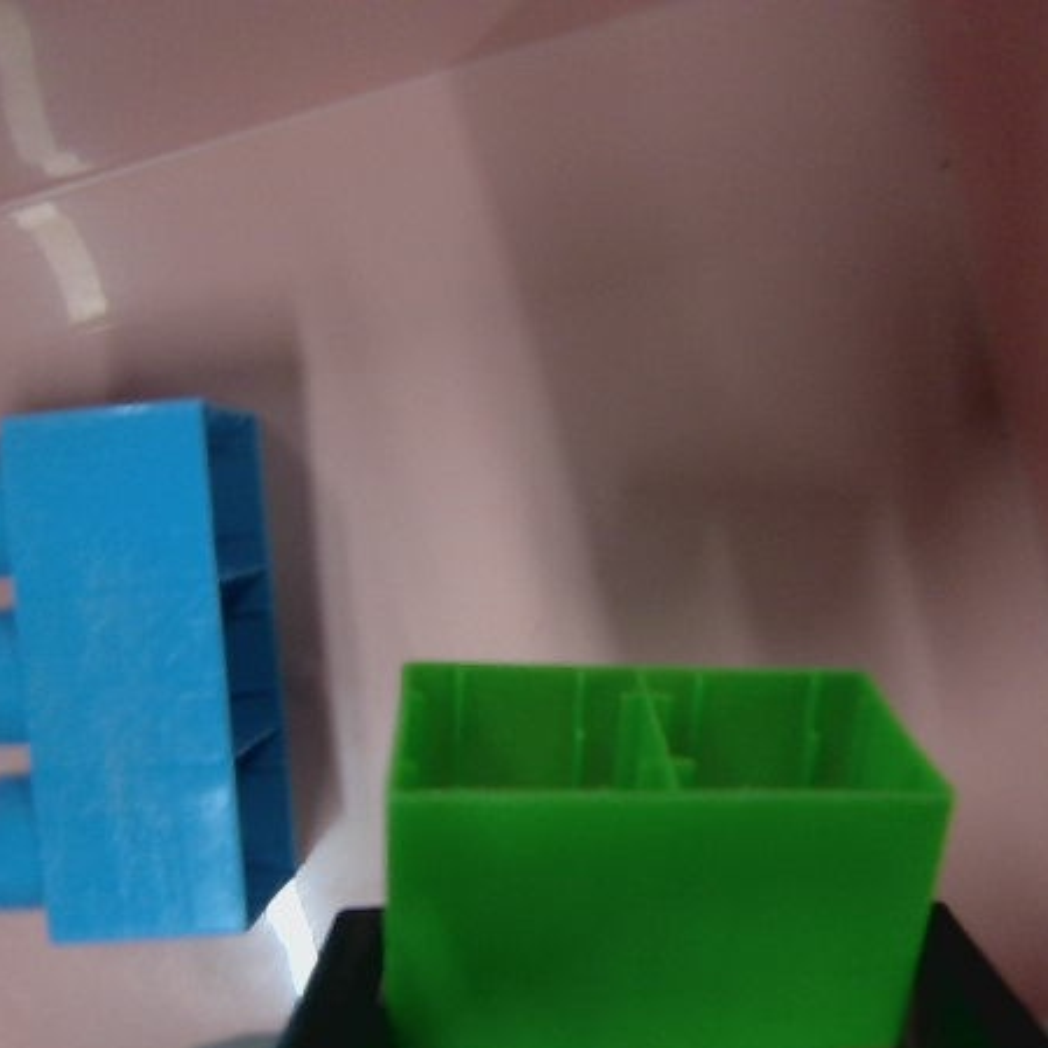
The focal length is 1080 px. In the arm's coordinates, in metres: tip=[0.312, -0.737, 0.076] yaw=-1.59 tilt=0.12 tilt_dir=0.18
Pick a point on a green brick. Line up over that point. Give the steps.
Green brick: at (659, 876)
Spot straight below the gripper: (638, 953)
Error right in the image ≈ 0.002 m
Error up in the image ≈ 0.020 m
Image right, in the arm's axes = (cos(yaw), sin(yaw)) = (cos(-1.59), sin(-1.59)) = (-0.019, -1.000)
Image up, in the arm's axes = (-sin(yaw), cos(yaw)) = (1.000, -0.019)
Move = error right × image right + error up × image up = 0.002 × (-0.019, -1.000) + 0.020 × (1.000, -0.019) = (0.020, -0.002) m
Goal = tip + move = (0.312, -0.737) + (0.020, -0.002) = (0.332, -0.739) m
Distance to move = √(0.020² + (-0.002)²) = 0.02010 m
Lined up to begin with (within 0.02 m)? 0.02010 ≥ 0.02, so no
